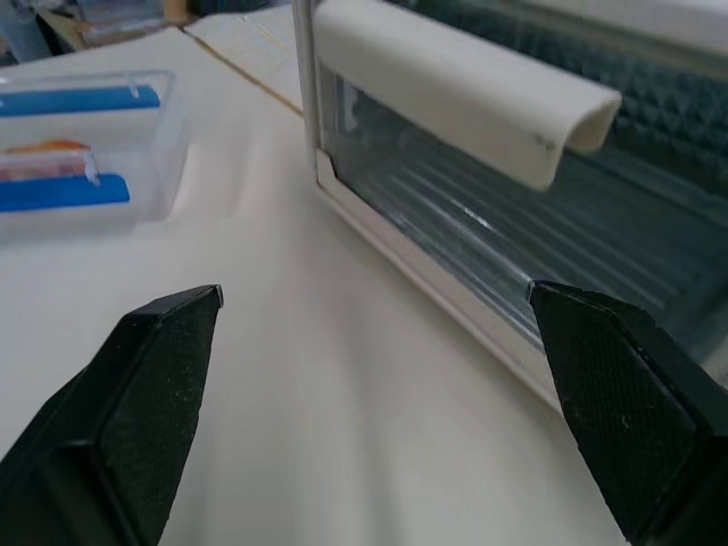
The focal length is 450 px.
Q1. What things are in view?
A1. A white table, a clear plastic container with blue strips, a glass-fronted unit with a white handle, and two black gripper fingers.

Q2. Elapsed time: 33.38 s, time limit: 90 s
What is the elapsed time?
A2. 33.38 s

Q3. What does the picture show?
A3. Two black gripper fingers reach over a white surface towards a glass-fronted unit with a white handle, with a clear container to the left.

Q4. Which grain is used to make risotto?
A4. Rice

Q5. What distance is the spot at pixel (246, 79) from the camera at? [cm] No need to be exact. Leave out the unit.
A5. 52

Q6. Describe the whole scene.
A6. A white surface fills much of the view, with a clear plastic container with blue strips on the left and a glass-fronted unit with a curved white handle on the right. Two black gripper fingers come in from the lower corners. The background at the top left is blurry and cluttered.

